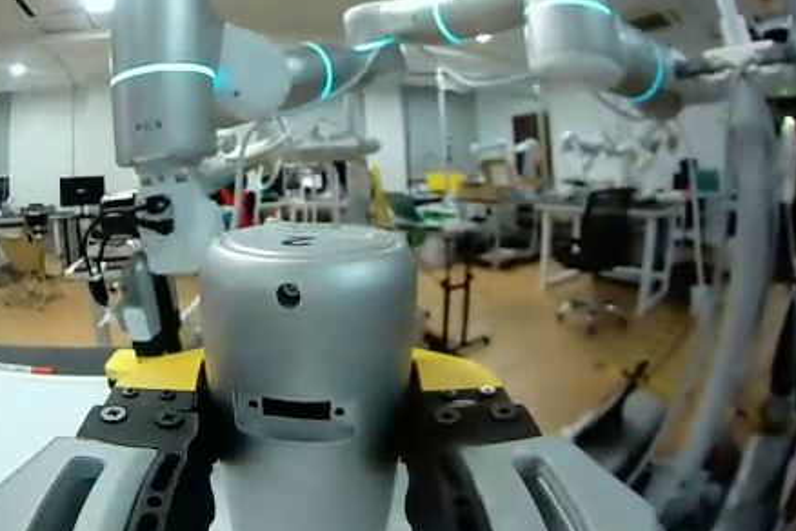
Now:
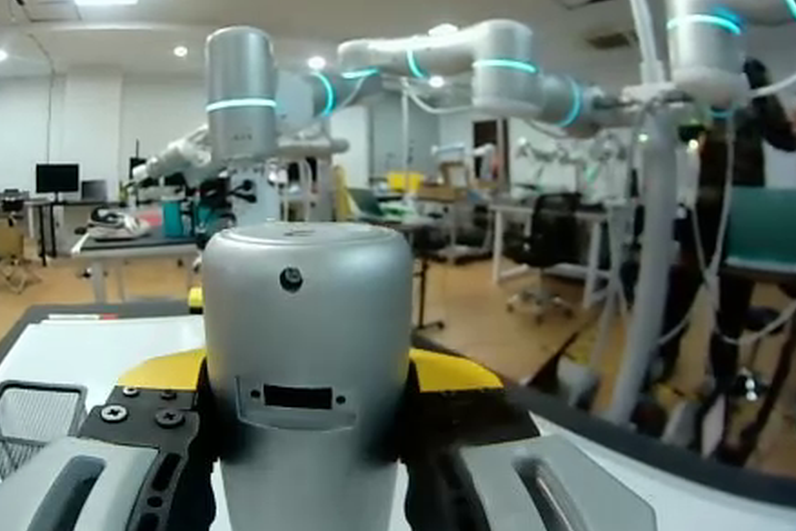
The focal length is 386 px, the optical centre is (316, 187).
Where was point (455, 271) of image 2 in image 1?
[500, 278]
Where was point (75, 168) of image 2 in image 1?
[100, 180]
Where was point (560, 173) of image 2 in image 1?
[607, 167]
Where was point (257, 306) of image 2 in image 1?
moved
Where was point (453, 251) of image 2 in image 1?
[497, 255]
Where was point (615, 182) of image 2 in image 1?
[664, 175]
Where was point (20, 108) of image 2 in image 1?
[44, 121]
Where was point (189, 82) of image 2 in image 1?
hidden
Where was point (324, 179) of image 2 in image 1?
[355, 182]
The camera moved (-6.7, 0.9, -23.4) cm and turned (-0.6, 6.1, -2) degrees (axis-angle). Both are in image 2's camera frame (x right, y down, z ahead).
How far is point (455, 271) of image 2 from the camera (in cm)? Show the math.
Same point in image 1: (500, 278)
Lens distortion: too large to triangulate
Depth by eye ≈ 370.9 cm
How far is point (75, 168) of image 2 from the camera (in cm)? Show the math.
Same point in image 1: (100, 180)
Lens distortion: too large to triangulate
Depth by eye ≈ 399.7 cm
